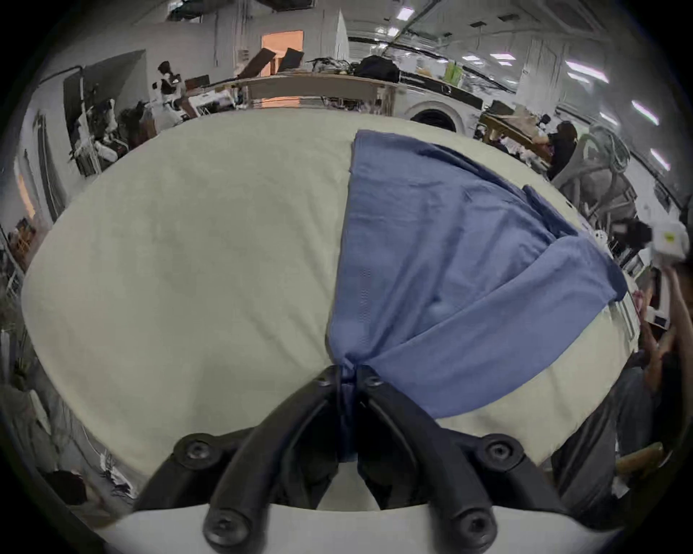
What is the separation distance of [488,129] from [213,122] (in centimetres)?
161.4

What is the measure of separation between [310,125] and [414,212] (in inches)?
14.29

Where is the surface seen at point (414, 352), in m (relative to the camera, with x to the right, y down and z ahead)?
(0.052, 0.058, 0.148)

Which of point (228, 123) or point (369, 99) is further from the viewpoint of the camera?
point (369, 99)

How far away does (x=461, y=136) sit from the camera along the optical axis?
71.3cm

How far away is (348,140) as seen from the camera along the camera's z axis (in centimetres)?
31.8

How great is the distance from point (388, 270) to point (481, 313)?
9.6 cm

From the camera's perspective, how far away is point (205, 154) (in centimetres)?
24.8

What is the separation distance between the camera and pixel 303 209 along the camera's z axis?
0.179 metres

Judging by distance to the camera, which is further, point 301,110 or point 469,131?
point 469,131

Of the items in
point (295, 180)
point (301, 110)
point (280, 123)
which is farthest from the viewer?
point (301, 110)

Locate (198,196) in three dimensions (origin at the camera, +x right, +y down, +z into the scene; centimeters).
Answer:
(-16.4, -9.1, 17.8)

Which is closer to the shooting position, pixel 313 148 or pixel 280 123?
pixel 313 148

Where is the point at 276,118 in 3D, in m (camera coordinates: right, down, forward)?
(-0.200, -0.450, 0.446)

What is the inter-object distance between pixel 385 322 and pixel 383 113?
4.486 ft

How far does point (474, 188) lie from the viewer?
264 mm

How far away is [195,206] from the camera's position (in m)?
0.169

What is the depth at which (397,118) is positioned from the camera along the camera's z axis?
0.700m

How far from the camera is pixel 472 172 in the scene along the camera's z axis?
28.8 cm

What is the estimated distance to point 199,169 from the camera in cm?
21.2

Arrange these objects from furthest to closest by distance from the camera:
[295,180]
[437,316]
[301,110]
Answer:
[301,110] → [295,180] → [437,316]

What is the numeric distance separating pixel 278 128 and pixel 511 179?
58.3 centimetres

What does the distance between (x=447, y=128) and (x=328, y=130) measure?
3.882 feet
